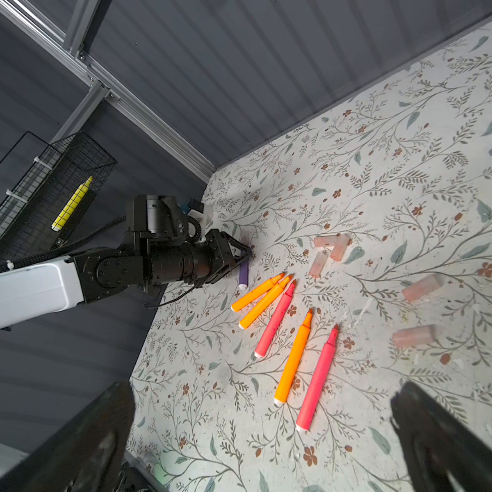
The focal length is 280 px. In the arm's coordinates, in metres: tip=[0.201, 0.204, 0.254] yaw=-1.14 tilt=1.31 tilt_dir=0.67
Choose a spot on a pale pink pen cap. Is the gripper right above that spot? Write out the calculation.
Pale pink pen cap: pixel (315, 270)
Spot straight below the gripper: (454, 464)
Error right in the picture ≈ -0.091 m
Error up in the picture ≈ 0.224 m
Picture right, in the arm's axes = (cos(yaw), sin(yaw)) = (cos(-1.14), sin(-1.14)) = (0.418, -0.909)
Picture up, in the arm's axes = (-sin(yaw), cos(yaw)) = (0.909, 0.418)
Move = error right × picture right + error up × picture up = -0.091 × (0.418, -0.909) + 0.224 × (0.909, 0.418) = (0.166, 0.176) m
Target = tip + move = (0.201, 0.204) + (0.166, 0.176) = (0.367, 0.380) m
Length of the move = √(0.166² + 0.176²) = 0.242 m
Lined up (within 0.02 m)? 0.242 ≥ 0.02, so no
